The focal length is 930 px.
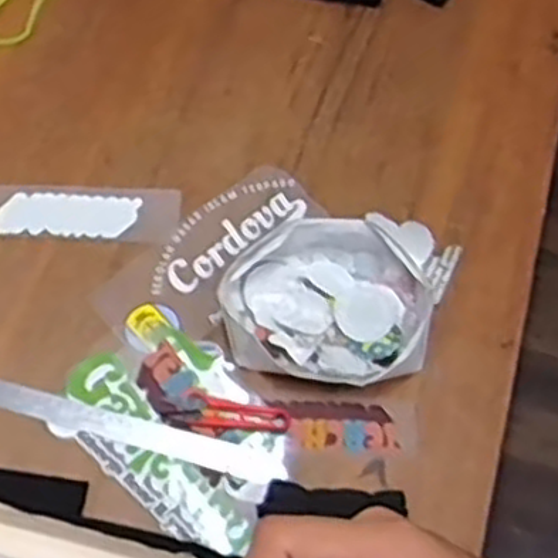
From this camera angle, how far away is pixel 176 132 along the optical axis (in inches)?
40.03

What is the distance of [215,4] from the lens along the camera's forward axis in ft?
3.565

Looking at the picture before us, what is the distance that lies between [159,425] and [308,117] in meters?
0.379

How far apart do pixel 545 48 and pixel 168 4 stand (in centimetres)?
44.1

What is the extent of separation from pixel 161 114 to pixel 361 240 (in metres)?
0.275

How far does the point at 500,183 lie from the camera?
0.982m

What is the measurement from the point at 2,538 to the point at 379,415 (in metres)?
0.361

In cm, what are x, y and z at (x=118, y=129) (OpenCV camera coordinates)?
(-17.2, -16.1, 101.9)

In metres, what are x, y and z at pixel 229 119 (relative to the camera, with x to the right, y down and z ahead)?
(-0.054, -0.173, 1.022)

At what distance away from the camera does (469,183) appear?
0.989 m

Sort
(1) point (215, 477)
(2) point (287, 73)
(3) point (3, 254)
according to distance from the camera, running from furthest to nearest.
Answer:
(2) point (287, 73) > (3) point (3, 254) > (1) point (215, 477)

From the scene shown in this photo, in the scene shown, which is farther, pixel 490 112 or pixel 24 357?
pixel 490 112

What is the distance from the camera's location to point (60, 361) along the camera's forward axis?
35.53 inches

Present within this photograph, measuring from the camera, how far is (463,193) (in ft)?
3.222

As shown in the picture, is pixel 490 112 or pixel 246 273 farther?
pixel 490 112

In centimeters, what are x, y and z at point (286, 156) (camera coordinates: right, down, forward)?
(0.8, -13.2, 100.6)

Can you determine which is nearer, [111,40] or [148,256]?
[148,256]

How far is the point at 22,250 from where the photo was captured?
94.8 cm

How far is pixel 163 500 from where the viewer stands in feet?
2.768

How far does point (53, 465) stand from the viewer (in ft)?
2.813

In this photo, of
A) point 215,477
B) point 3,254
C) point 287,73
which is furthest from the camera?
point 287,73

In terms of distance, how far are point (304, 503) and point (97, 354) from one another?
0.247 m

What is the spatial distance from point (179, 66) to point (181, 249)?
0.230m
